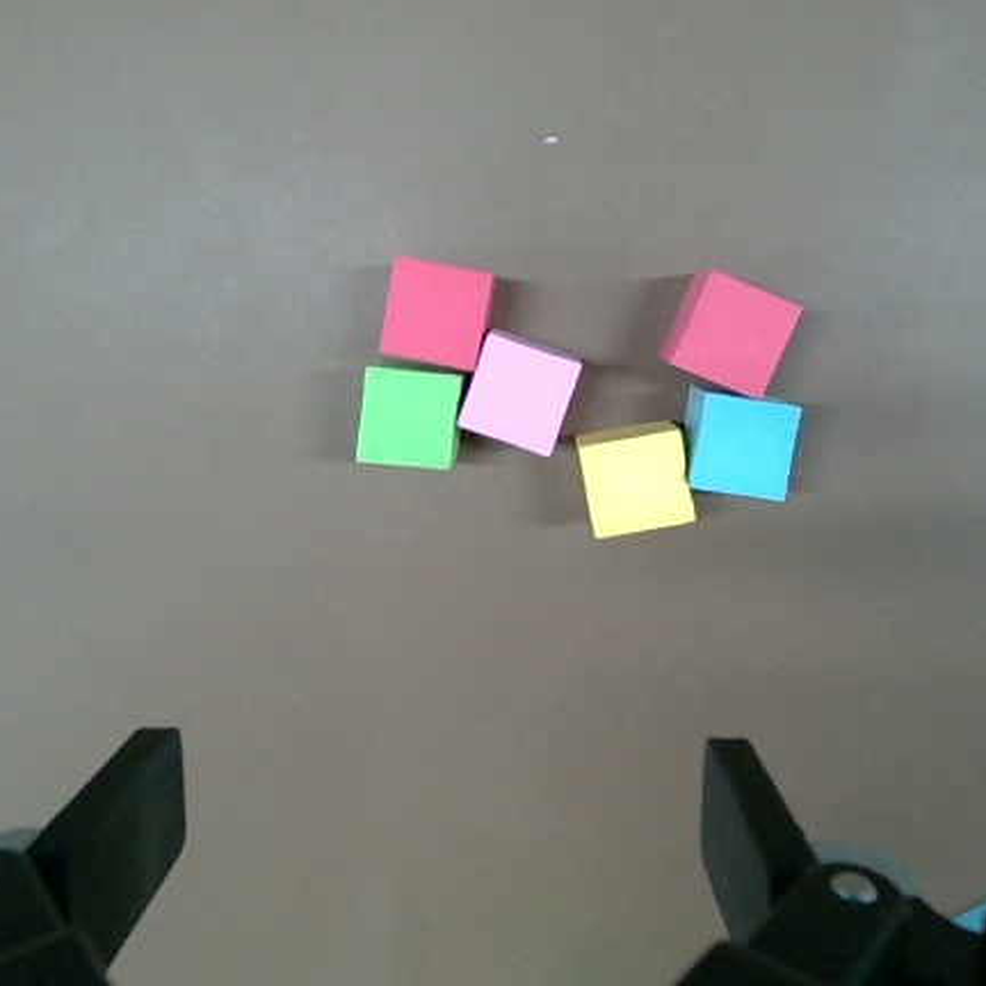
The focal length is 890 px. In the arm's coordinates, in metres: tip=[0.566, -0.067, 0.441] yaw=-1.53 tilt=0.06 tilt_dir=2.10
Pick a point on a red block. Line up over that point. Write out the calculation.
Red block: at (439, 302)
Spot straight below the gripper: (522, 462)
Error right in the picture ≈ -0.047 m
Error up in the picture ≈ 0.107 m
Picture right, in the arm's axes = (cos(yaw), sin(yaw)) = (cos(-1.53), sin(-1.53)) = (0.041, -0.999)
Picture up, in the arm's axes = (-sin(yaw), cos(yaw)) = (0.999, 0.041)
Move = error right × picture right + error up × picture up = -0.047 × (0.041, -0.999) + 0.107 × (0.999, 0.041) = (0.105, 0.051) m
New position = tip + move = (0.566, -0.067) + (0.105, 0.051) = (0.671, -0.016) m
Distance to move = √(0.105² + 0.051²) = 0.117 m
Lined up before moving (within 0.02 m)? 0.117 ≥ 0.02, so no
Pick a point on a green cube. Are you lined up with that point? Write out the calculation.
Green cube: at (409, 405)
Spot straight below the gripper: (522, 462)
Error right in the picture ≈ -0.067 m
Error up in the picture ≈ 0.045 m
Picture right, in the arm's axes = (cos(yaw), sin(yaw)) = (cos(-1.53), sin(-1.53)) = (0.041, -0.999)
Picture up, in the arm's axes = (-sin(yaw), cos(yaw)) = (0.999, 0.041)
Move = error right × picture right + error up × picture up = -0.067 × (0.041, -0.999) + 0.045 × (0.999, 0.041) = (0.042, 0.069) m
New position = tip + move = (0.566, -0.067) + (0.042, 0.069) = (0.608, 0.002) m
Distance to move = √(0.042² + 0.069²) = 0.081 m
Lined up (within 0.02 m)? 0.081 ≥ 0.02, so no
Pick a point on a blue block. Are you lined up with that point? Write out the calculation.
Blue block: at (745, 439)
Spot straight below the gripper: (522, 462)
Error right in the picture ≈ 0.137 m
Error up in the picture ≈ 0.021 m
Picture right, in the arm's axes = (cos(yaw), sin(yaw)) = (cos(-1.53), sin(-1.53)) = (0.041, -0.999)
Picture up, in the arm's axes = (-sin(yaw), cos(yaw)) = (0.999, 0.041)
Move = error right × picture right + error up × picture up = 0.137 × (0.041, -0.999) + 0.021 × (0.999, 0.041) = (0.027, -0.136) m
New position = tip + move = (0.566, -0.067) + (0.027, -0.136) = (0.593, -0.203) m
Distance to move = √(0.027² + (-0.136)²) = 0.139 m
Lined up (within 0.02 m)? 0.139 ≥ 0.02, so no
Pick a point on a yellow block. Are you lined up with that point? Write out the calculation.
Yellow block: at (633, 466)
Spot straight below the gripper: (522, 462)
Error right in the picture ≈ 0.070 m
Error up in the picture ≈ 0.005 m
Picture right, in the arm's axes = (cos(yaw), sin(yaw)) = (cos(-1.53), sin(-1.53)) = (0.041, -0.999)
Picture up, in the arm's axes = (-sin(yaw), cos(yaw)) = (0.999, 0.041)
Move = error right × picture right + error up × picture up = 0.070 × (0.041, -0.999) + 0.005 × (0.999, 0.041) = (0.008, -0.070) m
New position = tip + move = (0.566, -0.067) + (0.008, -0.070) = (0.574, -0.137) m
Distance to move = √(0.008² + (-0.070)²) = 0.070 m
Lined up (within 0.02 m)? 0.070 ≥ 0.02, so no
